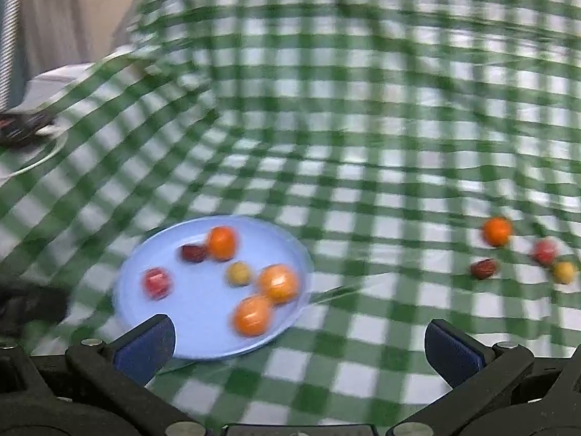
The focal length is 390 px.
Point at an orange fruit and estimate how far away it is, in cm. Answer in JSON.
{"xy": [253, 313], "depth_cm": 33.6}
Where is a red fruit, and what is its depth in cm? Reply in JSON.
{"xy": [155, 278], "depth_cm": 36.5}
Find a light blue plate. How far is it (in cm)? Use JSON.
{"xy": [201, 301], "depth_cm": 37.5}
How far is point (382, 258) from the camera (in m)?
0.427
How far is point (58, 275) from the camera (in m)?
0.356
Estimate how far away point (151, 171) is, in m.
0.516
